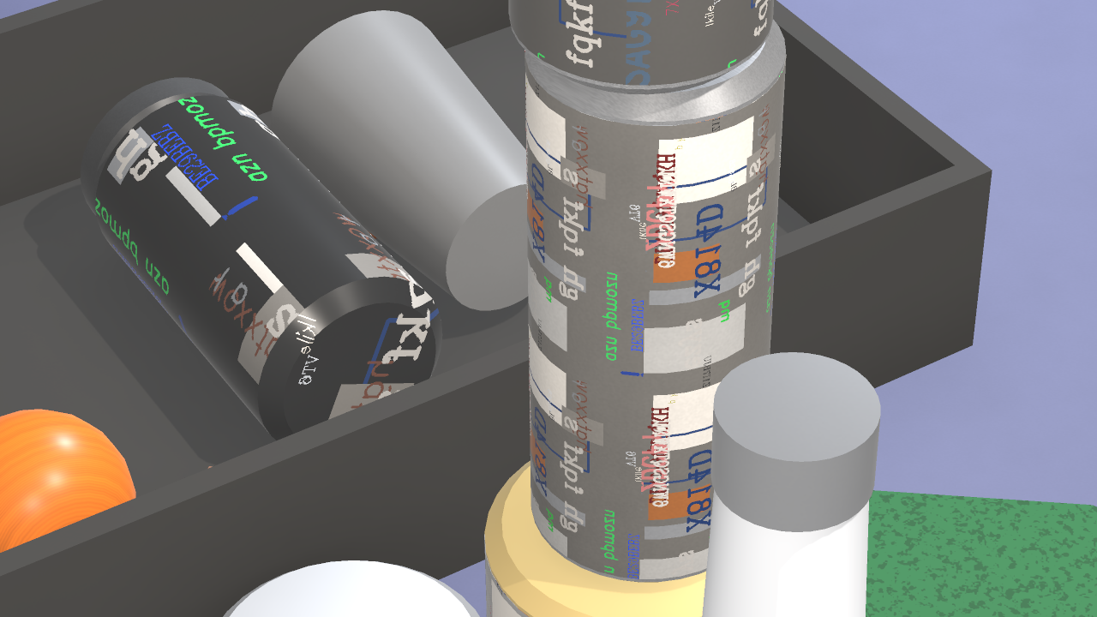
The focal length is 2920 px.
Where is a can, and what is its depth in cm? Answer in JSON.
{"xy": [644, 302], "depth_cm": 60.1}
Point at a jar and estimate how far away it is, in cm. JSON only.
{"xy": [255, 257], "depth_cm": 93.8}
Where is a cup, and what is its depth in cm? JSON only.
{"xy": [411, 153], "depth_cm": 98.6}
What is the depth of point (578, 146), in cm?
58.3
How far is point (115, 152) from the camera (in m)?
0.995
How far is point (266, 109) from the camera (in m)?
1.111
